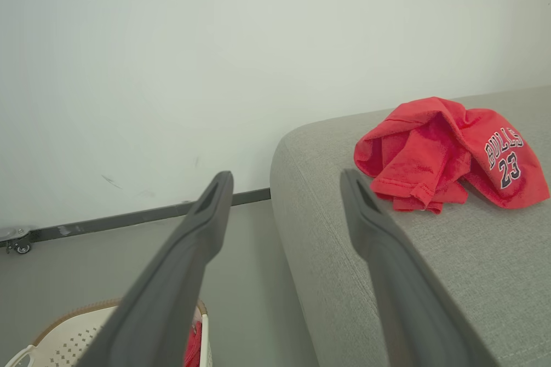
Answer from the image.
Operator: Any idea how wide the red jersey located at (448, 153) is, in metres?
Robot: 0.114
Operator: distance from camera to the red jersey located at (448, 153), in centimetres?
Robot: 28.4
